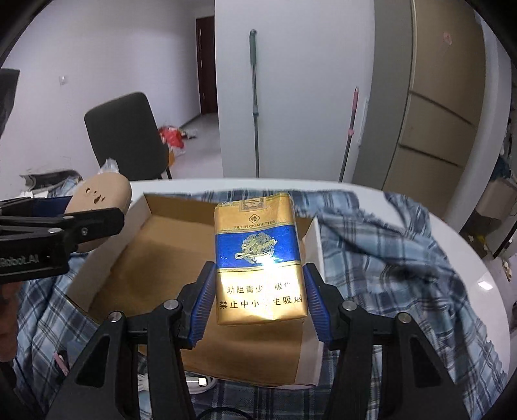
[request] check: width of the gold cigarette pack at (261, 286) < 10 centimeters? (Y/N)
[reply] Y
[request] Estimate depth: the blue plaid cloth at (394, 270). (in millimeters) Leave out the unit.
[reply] 197
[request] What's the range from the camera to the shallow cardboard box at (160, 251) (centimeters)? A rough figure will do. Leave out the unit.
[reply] 23
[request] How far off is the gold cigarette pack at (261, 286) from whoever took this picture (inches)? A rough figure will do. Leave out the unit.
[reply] 4
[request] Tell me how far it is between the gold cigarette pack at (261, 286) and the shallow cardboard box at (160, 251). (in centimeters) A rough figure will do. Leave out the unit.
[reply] 17
